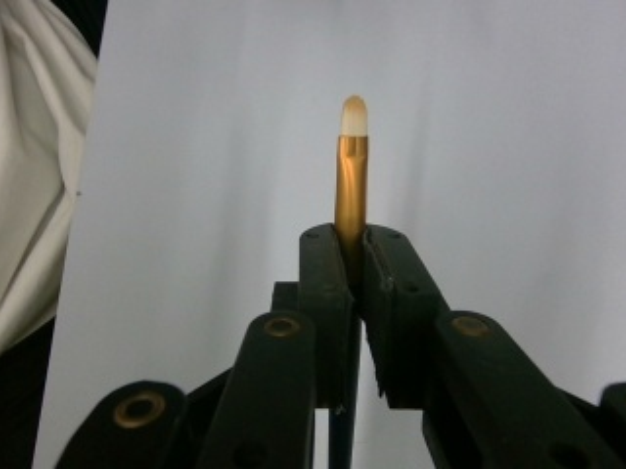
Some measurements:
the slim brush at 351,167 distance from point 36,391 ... 25.0 centimeters
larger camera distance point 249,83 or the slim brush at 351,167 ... Point 249,83
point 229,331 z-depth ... 19.2 centimeters
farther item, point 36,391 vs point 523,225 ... Point 36,391
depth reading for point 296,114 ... 19.6 centimeters
